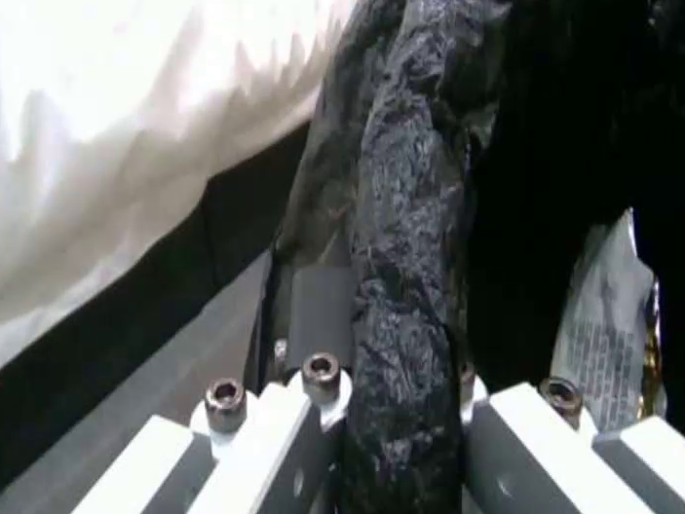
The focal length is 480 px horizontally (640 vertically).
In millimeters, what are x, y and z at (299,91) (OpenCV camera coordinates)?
(-49, -141, 534)

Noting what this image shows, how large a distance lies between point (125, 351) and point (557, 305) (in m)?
0.36

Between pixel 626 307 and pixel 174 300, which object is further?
pixel 174 300

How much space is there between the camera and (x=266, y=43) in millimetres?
467

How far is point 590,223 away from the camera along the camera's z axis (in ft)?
0.71

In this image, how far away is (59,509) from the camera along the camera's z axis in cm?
37.0

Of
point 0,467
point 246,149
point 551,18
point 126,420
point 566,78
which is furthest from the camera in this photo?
point 246,149

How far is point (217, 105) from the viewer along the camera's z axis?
41.1 cm

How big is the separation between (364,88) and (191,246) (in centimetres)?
37.4

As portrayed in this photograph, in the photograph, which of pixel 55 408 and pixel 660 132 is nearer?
pixel 660 132

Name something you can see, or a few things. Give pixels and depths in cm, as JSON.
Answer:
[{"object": "silvery printed wrapper", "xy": [608, 324], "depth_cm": 20.4}]

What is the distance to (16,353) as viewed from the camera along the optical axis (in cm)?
31.6

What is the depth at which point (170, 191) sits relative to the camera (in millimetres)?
403

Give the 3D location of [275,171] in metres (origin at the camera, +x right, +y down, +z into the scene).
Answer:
(-0.084, -0.080, 0.588)

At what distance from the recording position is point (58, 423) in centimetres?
38.3

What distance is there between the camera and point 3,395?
0.34 m

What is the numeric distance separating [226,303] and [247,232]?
0.07m

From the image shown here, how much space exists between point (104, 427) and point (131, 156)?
18.5 centimetres
